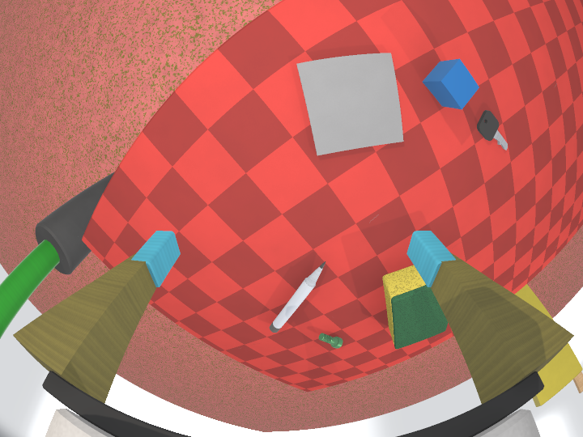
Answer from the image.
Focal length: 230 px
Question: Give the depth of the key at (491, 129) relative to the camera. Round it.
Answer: About 13 centimeters

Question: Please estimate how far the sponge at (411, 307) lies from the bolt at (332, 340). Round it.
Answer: About 12 centimeters

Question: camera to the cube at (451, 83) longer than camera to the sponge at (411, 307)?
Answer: No

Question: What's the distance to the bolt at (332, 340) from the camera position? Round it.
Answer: About 26 centimeters

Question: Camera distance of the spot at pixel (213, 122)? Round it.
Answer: About 15 centimeters

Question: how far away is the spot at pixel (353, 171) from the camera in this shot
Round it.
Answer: About 16 centimeters

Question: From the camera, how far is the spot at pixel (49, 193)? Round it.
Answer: About 83 centimeters

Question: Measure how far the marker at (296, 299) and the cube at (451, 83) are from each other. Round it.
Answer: About 22 centimeters

